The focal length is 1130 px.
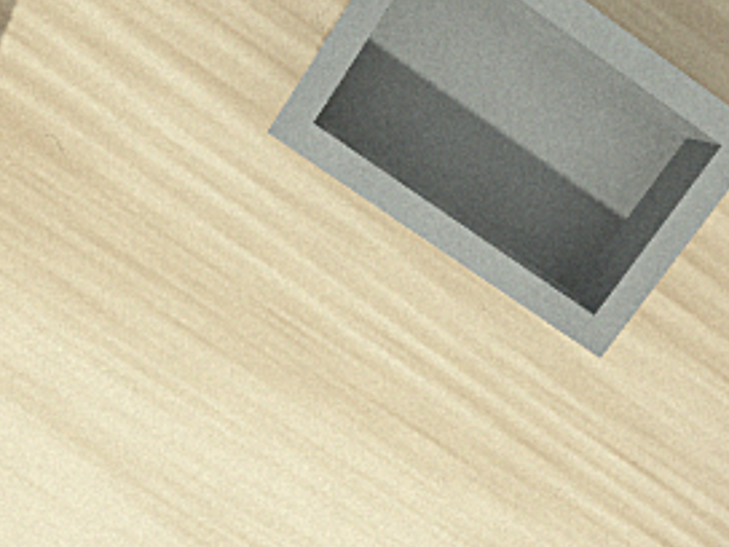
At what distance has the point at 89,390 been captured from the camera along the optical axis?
0.31m

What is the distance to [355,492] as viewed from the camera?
1.031 ft

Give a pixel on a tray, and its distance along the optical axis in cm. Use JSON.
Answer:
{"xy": [515, 124], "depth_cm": 29.4}

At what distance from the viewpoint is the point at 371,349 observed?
0.31 m

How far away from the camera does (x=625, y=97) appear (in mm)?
293

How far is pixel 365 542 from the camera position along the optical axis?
12.49 inches
